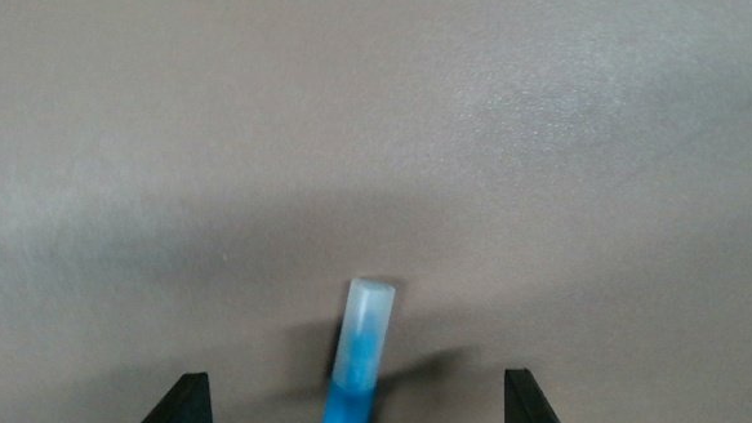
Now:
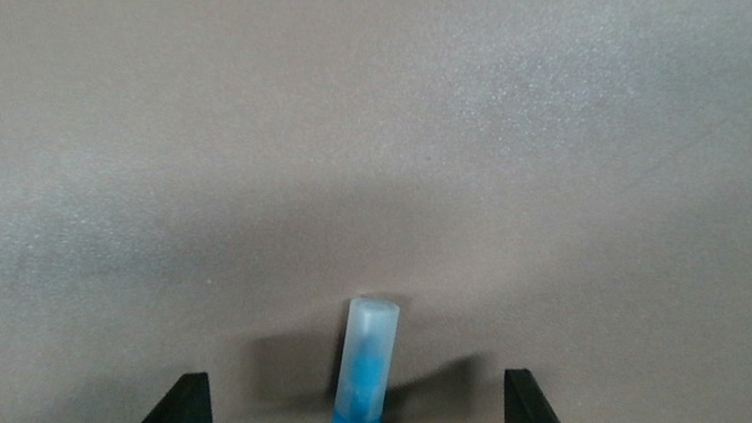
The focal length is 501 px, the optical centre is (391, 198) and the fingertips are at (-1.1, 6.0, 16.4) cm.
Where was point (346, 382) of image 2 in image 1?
[344, 354]
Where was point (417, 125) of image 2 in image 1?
[418, 125]
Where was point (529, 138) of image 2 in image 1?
[521, 140]
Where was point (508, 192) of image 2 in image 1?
[500, 189]
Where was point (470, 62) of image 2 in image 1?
[469, 69]
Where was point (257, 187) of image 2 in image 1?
[271, 174]
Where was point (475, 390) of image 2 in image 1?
[469, 376]
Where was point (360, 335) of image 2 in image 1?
[358, 312]
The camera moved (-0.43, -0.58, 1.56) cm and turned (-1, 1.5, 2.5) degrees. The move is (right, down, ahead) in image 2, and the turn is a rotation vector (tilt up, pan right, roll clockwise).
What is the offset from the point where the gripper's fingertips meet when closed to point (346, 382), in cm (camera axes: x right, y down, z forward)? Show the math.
In image 1: (344, 354)
Lens distortion: small
Corrected for the turn = (344, 354) rotated by (1, -1.5, -2.5) degrees = (338, 347)
Disparity in y = 347 - 382 = -35 px
Pixels from centre = 347 - 198 = 149 px
Depth = (focal length * move down - pixels from centre * move ahead) / disparity = (501 * (-0.58) - 149 * 1.56) / (-35) = (-290.58 - 232.44) / (-35) = -523.02 / (-35) = 14.9 cm
Right of the camera = (x - centre x) * depth / focal length = (346 - 391) * 14.9 / 501 = -1.3 cm
Down from the camera = (y - centre y) * depth / focal length = (382 - 198) * 14.9 / 501 = 5.5 cm
Offset = (right, down, depth) - fingertips = (-1.3, 5.5, 14.9) - (-1.1, 6.0, 16.4) = (-0.2, -0.5, -1.5) cm
Would the fingertips close on that exact spot? yes
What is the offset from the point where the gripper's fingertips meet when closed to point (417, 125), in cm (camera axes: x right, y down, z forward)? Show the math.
In image 1: (418, 125)
Lens distortion: small, but there's too little parallax to triangulate reliably
Estimated depth ≈ 16.1 cm
Right of the camera = (x - centre x) * depth / focal length = (417 - 391) * 16.1 / 501 = 0.8 cm
Down from the camera = (y - centre y) * depth / focal length = (125 - 198) * 16.1 / 501 = -2.3 cm
Offset = (right, down, depth) - fingertips = (0.8, -2.3, 16.1) - (-1.1, 6.0, 16.4) = (1.9, -8.3, -0.3) cm
Would the fingertips close on that exact spot? no
